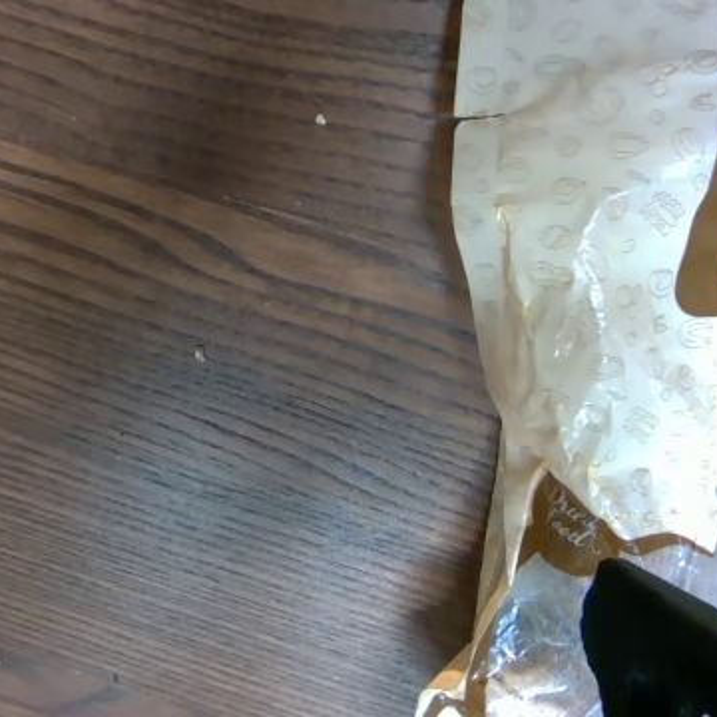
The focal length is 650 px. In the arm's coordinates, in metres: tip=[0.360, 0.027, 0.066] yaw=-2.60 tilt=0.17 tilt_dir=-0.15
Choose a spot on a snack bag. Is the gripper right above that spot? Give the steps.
Snack bag: pixel (680, 178)
Where the gripper would land: (305, 396)
Gap right in the image ≈ 0.066 m
Gap up in the image ≈ 0.056 m
Image right, in the arm's axes = (cos(yaw), sin(yaw)) = (cos(-2.60), sin(-2.60)) = (-0.857, -0.516)
Image up, in the arm's axes = (-sin(yaw), cos(yaw)) = (0.516, -0.857)
Move = gap right × image right + gap up × image up = 0.066 × (-0.857, -0.516) + 0.056 × (0.516, -0.857) = (-0.028, -0.082) m
New position = tip + move = (0.360, 0.027) + (-0.028, -0.082) = (0.332, -0.055) m
Distance to move = √((-0.028)² + (-0.082)²) = 0.087 m
Lined up (within 0.02 m)? 0.087 ≥ 0.02, so no
